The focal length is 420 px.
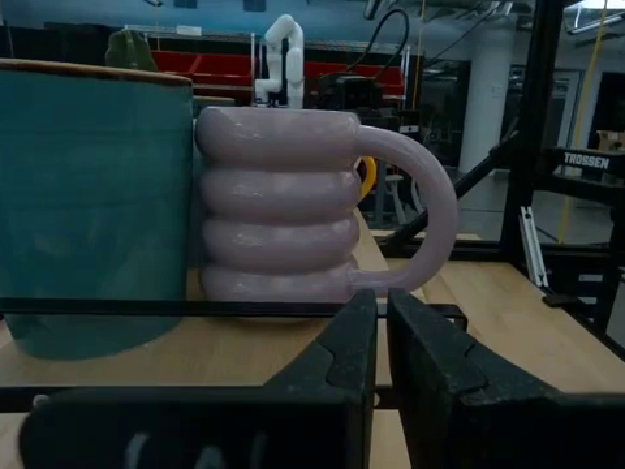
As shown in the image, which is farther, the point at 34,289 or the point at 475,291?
the point at 475,291

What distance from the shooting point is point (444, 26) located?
14.665 feet

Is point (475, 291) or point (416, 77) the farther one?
point (416, 77)

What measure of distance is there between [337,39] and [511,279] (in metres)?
4.280

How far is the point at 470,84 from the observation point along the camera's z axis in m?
4.526

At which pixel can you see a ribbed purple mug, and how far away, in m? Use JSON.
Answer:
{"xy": [275, 210], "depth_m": 0.193}

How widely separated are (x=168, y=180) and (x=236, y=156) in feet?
0.098

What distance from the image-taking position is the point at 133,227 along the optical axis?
179 mm

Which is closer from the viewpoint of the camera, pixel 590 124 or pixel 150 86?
pixel 150 86

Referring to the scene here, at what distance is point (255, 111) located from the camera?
7.31 inches

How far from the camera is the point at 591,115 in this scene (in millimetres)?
4087

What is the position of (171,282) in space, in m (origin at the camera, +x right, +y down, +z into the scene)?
(-0.065, 0.022, 0.201)

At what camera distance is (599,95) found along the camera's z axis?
4.045 meters

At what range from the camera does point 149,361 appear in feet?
0.601

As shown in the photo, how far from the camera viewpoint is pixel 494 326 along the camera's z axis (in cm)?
52.4

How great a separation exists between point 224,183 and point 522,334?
45.9 cm

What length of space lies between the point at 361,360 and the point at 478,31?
5.175m

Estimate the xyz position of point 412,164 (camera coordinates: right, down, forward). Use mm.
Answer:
(47, -33, 198)
